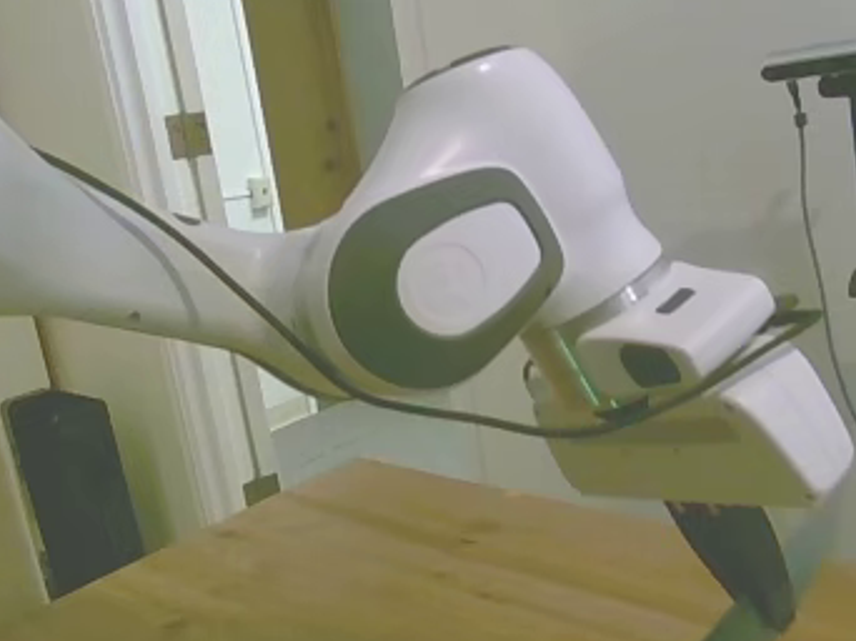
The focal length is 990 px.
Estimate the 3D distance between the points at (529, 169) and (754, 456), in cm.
17.0
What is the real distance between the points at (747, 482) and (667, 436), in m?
0.05
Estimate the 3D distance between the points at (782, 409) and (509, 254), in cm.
14.0
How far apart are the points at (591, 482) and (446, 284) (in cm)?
21.3
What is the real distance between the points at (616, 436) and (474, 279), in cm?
15.8
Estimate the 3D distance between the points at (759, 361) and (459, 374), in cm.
13.6
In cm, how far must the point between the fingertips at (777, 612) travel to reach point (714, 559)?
4.8
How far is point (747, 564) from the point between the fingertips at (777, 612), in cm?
4.8
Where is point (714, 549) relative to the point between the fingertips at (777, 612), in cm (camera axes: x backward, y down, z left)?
1.1, -3.8, 3.8
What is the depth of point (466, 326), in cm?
42.1
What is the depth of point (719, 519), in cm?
52.4
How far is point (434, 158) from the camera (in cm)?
44.1
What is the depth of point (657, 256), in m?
0.49
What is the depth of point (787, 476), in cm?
44.9
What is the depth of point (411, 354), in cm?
41.8
